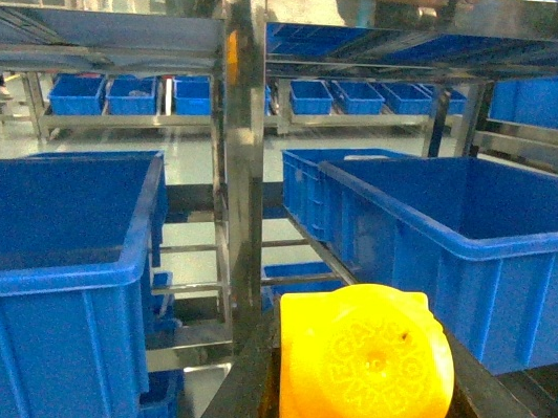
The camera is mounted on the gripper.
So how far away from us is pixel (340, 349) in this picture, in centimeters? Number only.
6.6
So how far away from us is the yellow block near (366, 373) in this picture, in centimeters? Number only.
6.3
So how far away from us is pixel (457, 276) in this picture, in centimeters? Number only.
41.4
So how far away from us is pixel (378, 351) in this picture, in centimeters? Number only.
6.5
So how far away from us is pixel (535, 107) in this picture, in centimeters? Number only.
118.9
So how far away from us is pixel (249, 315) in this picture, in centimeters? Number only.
52.3
